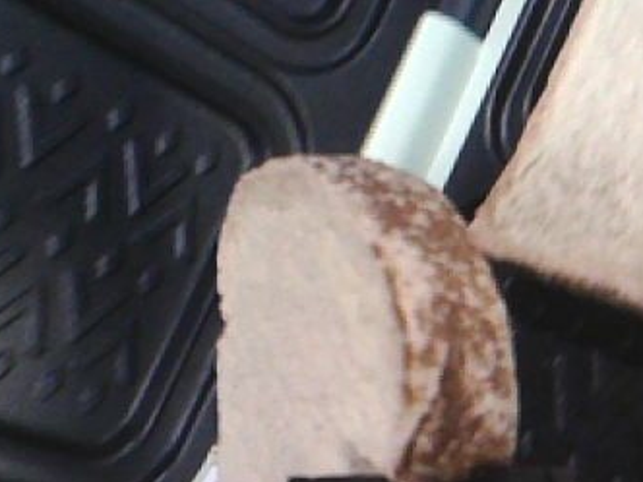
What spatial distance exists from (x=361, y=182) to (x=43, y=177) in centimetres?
12.6

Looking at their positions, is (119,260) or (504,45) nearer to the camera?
(119,260)

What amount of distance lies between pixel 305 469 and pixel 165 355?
4.56 inches

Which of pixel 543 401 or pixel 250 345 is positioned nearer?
pixel 250 345

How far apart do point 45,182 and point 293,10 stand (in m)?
0.078

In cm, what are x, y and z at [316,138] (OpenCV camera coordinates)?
(-0.1, -2.8, 26.3)

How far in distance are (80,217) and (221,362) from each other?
3.13 inches

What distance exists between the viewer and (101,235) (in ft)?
0.801

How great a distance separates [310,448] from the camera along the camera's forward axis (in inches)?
5.56

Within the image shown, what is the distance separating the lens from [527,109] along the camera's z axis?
25.6 cm

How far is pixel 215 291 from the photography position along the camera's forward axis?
0.257m

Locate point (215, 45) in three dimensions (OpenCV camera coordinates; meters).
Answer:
(-0.026, -0.050, 0.249)

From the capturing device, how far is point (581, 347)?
218 millimetres

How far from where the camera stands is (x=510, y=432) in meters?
0.120

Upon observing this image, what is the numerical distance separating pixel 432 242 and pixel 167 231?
141mm

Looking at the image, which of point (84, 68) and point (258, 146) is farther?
point (258, 146)

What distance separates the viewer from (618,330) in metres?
0.211

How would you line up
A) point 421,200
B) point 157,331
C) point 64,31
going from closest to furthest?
point 421,200 → point 64,31 → point 157,331

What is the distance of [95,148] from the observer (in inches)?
9.47

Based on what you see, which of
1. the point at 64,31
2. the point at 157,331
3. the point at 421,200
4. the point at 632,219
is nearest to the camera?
the point at 421,200

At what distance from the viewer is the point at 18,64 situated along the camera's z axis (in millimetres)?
229

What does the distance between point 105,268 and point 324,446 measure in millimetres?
123

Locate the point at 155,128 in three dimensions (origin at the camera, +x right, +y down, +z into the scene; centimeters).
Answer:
(-4.1, -2.8, 24.7)
